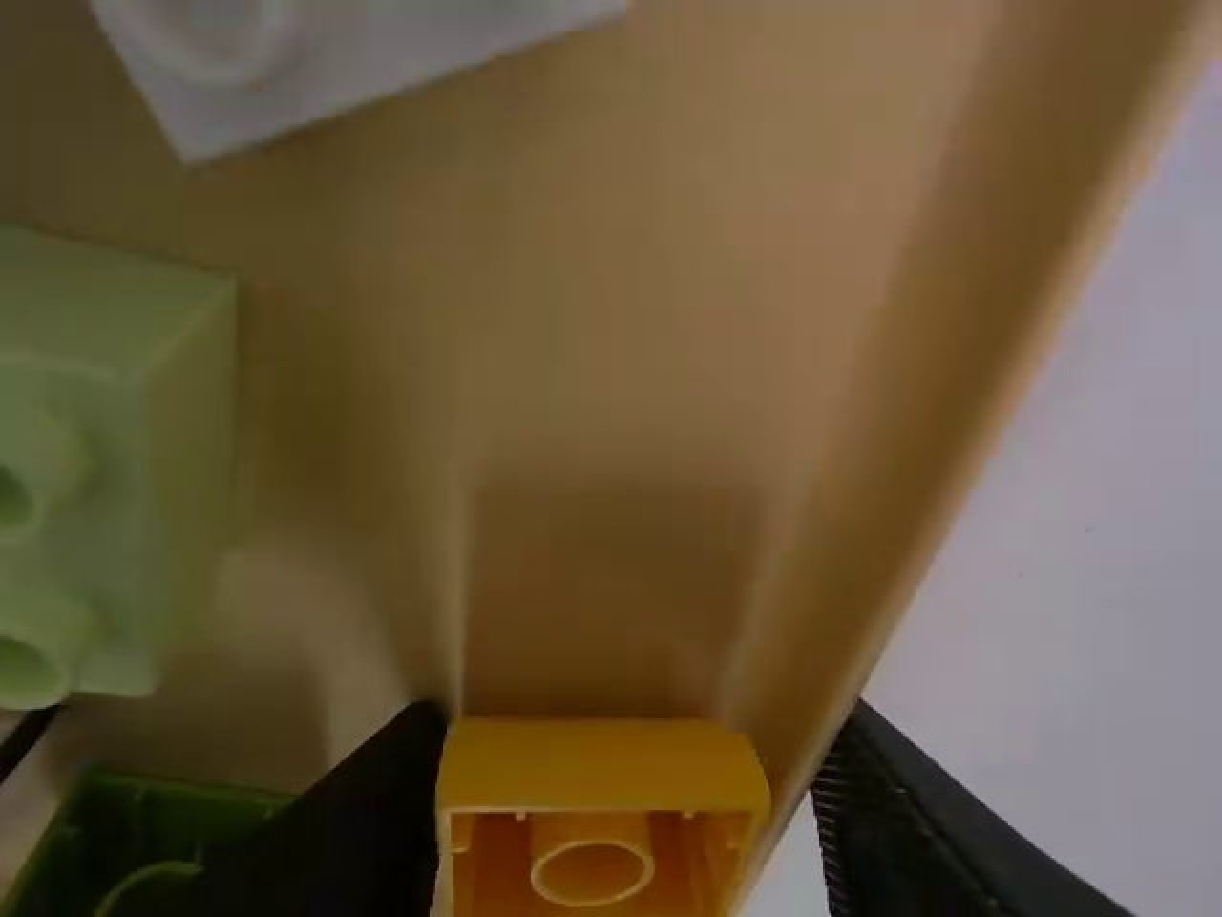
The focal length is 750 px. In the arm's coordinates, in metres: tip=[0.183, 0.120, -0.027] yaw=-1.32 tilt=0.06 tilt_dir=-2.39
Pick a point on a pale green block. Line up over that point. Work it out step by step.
Pale green block: at (136, 459)
Where the gripper would land: (631, 736)
Offset right in the image ~ -0.033 m
Offset up in the image ~ 0.054 m
Image right, in the arm's axes = (cos(yaw), sin(yaw)) = (cos(-1.32), sin(-1.32)) = (0.248, -0.969)
Image up, in the arm's axes = (-sin(yaw), cos(yaw)) = (0.969, 0.248)
Move = offset right * image right + offset up * image up = -0.033 * (0.248, -0.969) + 0.054 * (0.969, 0.248) = (0.044, 0.045) m
Goal = tip + move = (0.183, 0.120) + (0.044, 0.045) = (0.227, 0.165) m
Length of the move = sqrt(0.044**2 + 0.045**2) = 0.063 m
Already lined up (within 0.02 m)? 0.063 >= 0.02, so no
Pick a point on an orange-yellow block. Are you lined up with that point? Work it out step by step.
Orange-yellow block: at (602, 765)
Where the gripper would land: (631, 736)
Offset right in the image ~ -0.003 m
Offset up in the image ~ 0.016 m (measured in the arm's xy plane; from this camera angle, the point appears below the landing spot)
Image right, in the arm's axes = (cos(yaw), sin(yaw)) = (cos(-1.32), sin(-1.32)) = (0.248, -0.969)
Image up, in the arm's axes = (-sin(yaw), cos(yaw)) = (0.969, 0.248)
Move = offset right * image right + offset up * image up = -0.003 * (0.248, -0.969) + 0.016 * (0.969, 0.248) = (0.015, 0.007) m
Goal = tip + move = (0.183, 0.120) + (0.015, 0.007) = (0.198, 0.127) m
Length of the move = sqrt(0.015**2 + 0.007**2) = 0.017 m
Lined up (within 0.02 m)? 0.017 < 0.02, so yes
